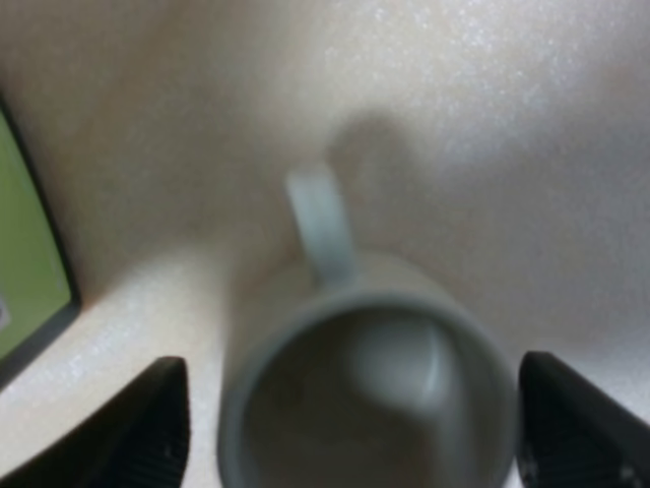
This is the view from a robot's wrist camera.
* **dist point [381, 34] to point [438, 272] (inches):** 2.1
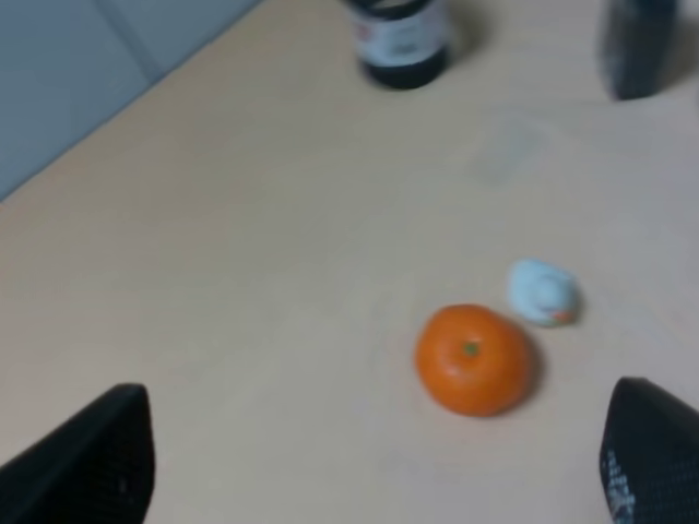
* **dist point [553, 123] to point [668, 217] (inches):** 4.6
